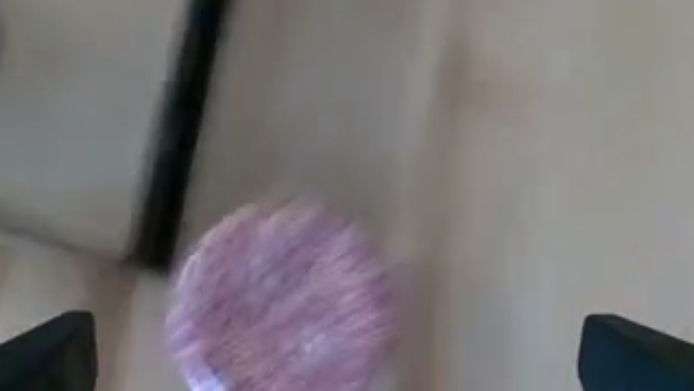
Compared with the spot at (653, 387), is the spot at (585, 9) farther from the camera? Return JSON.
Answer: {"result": true}
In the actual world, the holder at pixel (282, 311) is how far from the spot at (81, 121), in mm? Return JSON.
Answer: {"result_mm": 77}
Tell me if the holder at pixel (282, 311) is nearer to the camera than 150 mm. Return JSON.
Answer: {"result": false}
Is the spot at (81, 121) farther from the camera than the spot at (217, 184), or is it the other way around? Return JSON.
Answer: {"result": "spot at (217, 184)"}
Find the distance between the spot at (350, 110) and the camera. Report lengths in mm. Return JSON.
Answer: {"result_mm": 246}
